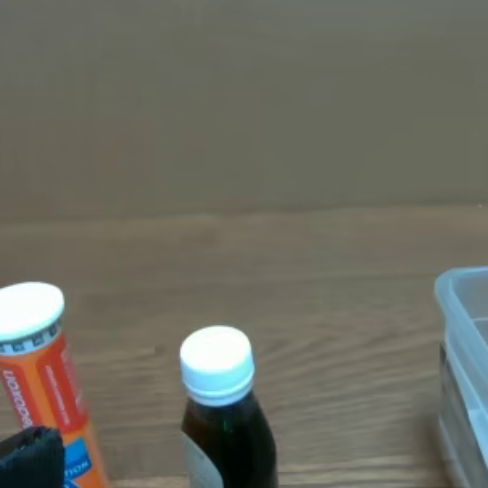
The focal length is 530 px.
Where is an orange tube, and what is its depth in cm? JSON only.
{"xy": [44, 408], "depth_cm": 20.7}
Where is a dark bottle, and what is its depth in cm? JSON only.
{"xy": [231, 451], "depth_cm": 22.2}
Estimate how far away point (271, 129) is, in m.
0.572
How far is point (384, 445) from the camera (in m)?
0.312
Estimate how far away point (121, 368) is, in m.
0.375
